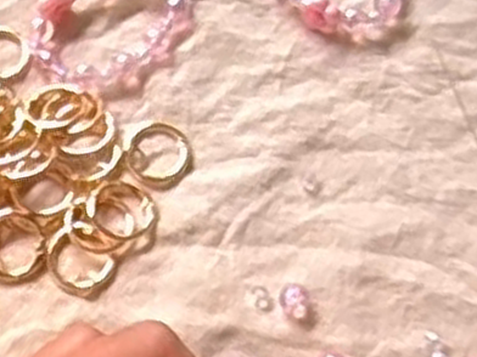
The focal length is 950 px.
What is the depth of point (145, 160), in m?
0.32
